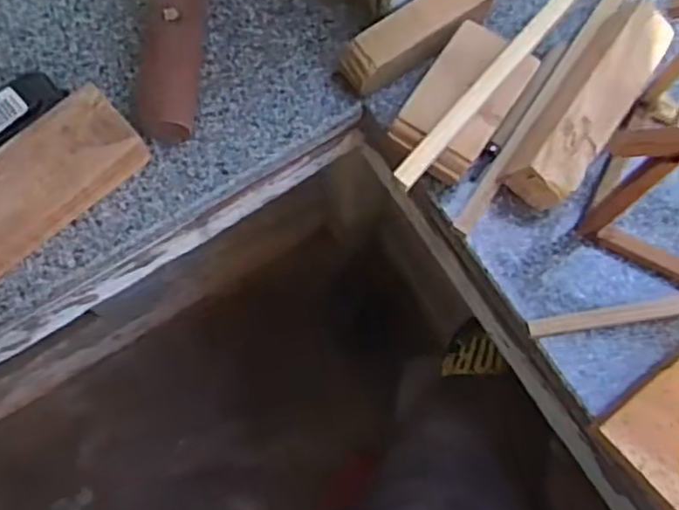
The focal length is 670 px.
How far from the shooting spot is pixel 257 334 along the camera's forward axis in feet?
3.458

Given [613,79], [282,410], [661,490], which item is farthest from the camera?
[282,410]

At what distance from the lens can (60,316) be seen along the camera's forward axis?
50.5 centimetres

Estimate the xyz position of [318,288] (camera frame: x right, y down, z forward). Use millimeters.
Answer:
(-31, 51, 1023)

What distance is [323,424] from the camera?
40.44 inches

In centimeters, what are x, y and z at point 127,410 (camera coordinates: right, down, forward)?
(-32.5, 23.8, 102.3)

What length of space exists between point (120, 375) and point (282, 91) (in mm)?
687

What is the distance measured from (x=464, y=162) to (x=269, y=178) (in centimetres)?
14.8

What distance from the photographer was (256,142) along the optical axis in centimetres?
48.7

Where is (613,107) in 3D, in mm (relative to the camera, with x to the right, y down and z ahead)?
(183, -98, 455)

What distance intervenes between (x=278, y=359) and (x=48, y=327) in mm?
569

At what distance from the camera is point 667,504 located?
0.414 metres

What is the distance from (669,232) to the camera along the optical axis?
19.13 inches

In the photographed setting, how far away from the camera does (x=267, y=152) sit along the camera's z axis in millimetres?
485

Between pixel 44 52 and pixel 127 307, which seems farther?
pixel 127 307

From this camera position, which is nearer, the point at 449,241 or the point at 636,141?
the point at 636,141

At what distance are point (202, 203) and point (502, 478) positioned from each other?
324mm

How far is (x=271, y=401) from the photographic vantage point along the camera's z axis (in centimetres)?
104.4

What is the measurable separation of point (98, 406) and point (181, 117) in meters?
0.699

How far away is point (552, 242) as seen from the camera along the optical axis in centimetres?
47.6

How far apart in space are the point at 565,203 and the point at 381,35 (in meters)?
0.177

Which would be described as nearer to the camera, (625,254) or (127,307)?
(625,254)

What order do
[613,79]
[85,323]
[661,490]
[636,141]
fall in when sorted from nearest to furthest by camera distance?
[636,141] < [661,490] < [613,79] < [85,323]
